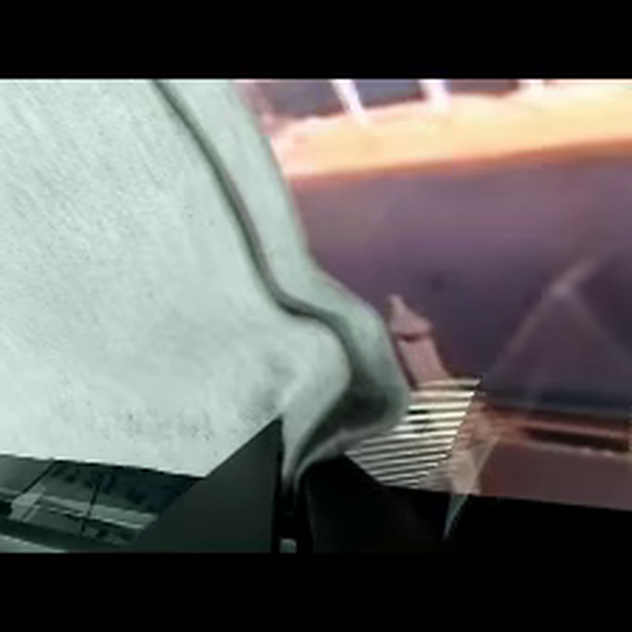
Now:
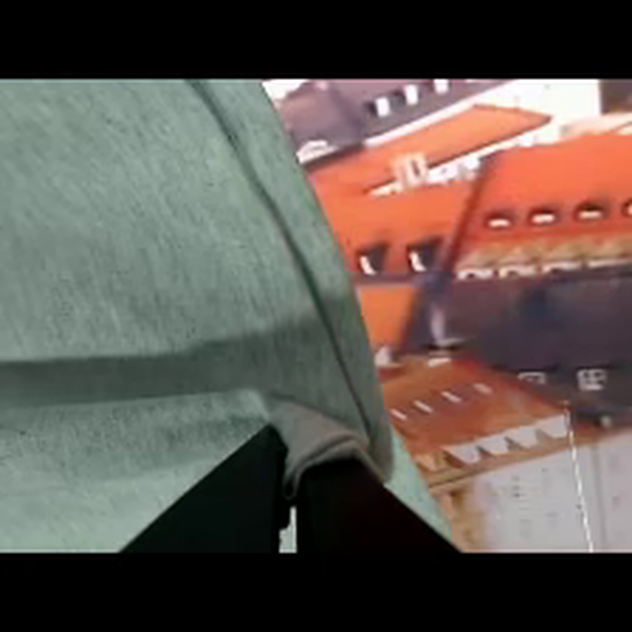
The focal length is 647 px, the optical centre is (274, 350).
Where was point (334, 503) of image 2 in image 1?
on the gripper
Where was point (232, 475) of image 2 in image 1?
on the gripper
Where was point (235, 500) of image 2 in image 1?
on the gripper
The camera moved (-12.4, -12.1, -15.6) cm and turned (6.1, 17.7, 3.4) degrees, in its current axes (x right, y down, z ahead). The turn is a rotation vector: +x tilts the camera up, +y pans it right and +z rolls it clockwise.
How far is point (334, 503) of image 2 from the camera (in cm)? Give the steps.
Same point in image 1: it moves with the camera, so can't triangulate
Depth by eye ~ 11.5 cm
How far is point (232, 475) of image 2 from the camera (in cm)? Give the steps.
Same point in image 1: it moves with the camera, so can't triangulate
Depth by eye ~ 12.7 cm
